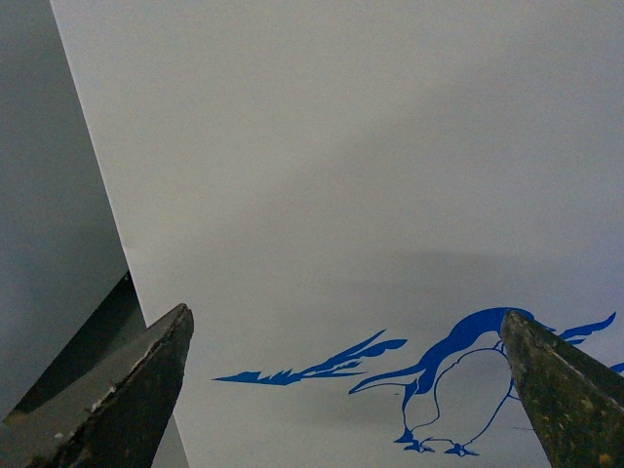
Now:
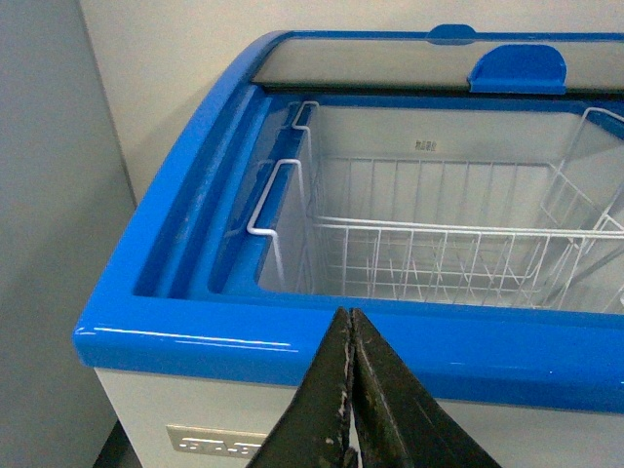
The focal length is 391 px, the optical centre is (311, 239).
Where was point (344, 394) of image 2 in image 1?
on the gripper
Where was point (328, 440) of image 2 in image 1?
on the gripper
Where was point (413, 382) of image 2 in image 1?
on the gripper
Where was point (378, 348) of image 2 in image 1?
on the gripper
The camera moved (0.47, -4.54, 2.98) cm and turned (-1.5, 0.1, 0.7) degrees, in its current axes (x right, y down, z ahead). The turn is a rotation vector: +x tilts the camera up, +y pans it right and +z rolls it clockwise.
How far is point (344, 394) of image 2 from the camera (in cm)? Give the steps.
In image 1: it moves with the camera, so can't triangulate
Estimated depth ~ 7.0 cm
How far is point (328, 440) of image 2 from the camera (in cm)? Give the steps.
In image 1: it moves with the camera, so can't triangulate
Estimated depth ~ 6.0 cm
